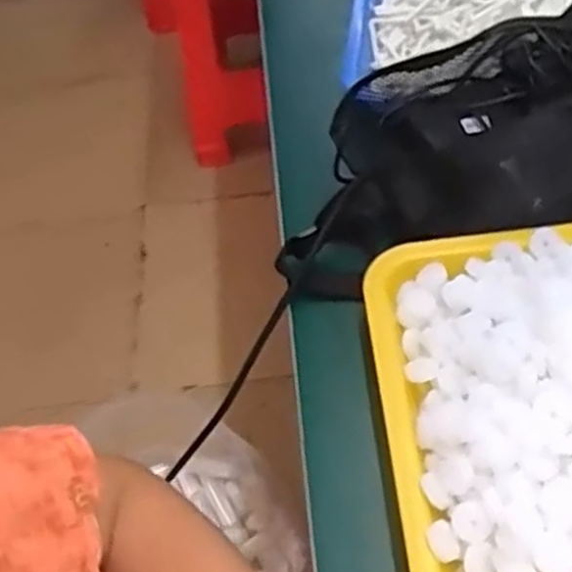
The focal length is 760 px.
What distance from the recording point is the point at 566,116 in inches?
18.84

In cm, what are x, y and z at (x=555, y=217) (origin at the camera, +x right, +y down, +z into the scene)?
(18.1, -4.4, 49.4)

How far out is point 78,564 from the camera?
0.32 m

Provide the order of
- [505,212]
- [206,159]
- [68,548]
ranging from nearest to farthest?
[68,548] → [505,212] → [206,159]

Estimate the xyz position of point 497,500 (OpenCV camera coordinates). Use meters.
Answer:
(0.107, 0.109, 0.368)

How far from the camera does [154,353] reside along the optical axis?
1.52m

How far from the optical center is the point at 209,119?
1838 millimetres

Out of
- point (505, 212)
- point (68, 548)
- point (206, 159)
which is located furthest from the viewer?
point (206, 159)

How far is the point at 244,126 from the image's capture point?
1728 mm

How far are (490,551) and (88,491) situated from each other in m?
0.20

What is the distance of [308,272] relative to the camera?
53.2cm

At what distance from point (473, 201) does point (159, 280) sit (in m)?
1.18

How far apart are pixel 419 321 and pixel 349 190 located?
0.372 feet

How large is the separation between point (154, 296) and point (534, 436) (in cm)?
127.6

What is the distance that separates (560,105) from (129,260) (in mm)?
1286

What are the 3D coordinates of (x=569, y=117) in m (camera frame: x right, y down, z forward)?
(0.182, -0.107, 0.478)

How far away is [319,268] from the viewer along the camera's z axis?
1.755 feet

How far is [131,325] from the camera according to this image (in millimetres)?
1570

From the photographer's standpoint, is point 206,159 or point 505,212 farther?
point 206,159

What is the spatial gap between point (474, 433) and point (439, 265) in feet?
0.44

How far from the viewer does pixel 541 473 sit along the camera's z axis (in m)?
0.37

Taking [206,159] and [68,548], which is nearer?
[68,548]
